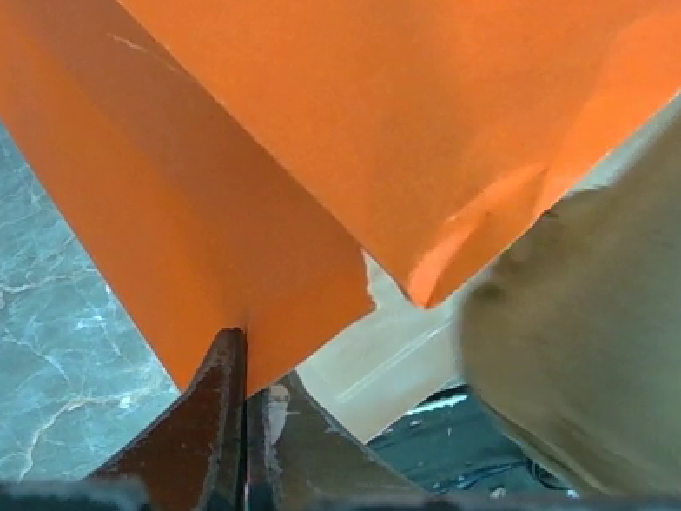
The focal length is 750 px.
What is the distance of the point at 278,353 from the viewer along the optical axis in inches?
4.90

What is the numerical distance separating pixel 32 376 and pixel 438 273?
0.291 metres

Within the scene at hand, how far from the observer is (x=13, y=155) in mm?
302

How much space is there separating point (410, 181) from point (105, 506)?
65mm

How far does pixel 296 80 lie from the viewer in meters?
0.093

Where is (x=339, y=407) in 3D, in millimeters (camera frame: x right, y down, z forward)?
(-2, 83, 415)

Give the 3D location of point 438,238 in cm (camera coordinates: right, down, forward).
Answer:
(1.1, -0.2, 9.0)

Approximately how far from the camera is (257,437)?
0.094 m

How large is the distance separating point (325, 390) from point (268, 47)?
32.8cm

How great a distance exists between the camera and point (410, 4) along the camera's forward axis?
0.320 feet

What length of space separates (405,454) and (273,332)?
344 mm

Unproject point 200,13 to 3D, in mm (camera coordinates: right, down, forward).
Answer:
(-18, -31, 95)

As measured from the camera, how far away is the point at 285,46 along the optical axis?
94 millimetres

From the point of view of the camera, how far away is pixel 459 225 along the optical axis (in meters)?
0.091

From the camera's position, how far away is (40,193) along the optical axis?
12.26 inches

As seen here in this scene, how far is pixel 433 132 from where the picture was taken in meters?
0.093

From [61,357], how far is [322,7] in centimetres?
28.2
